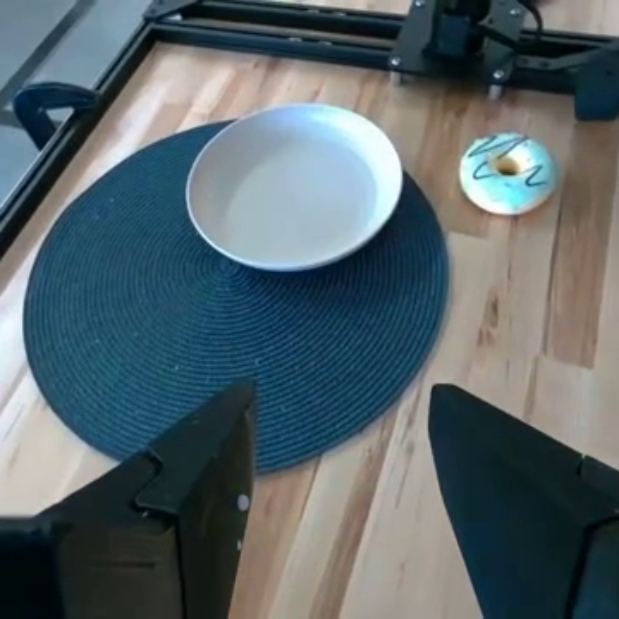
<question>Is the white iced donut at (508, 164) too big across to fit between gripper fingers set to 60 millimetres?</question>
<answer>yes</answer>
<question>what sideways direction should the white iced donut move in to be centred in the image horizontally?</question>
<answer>left</answer>
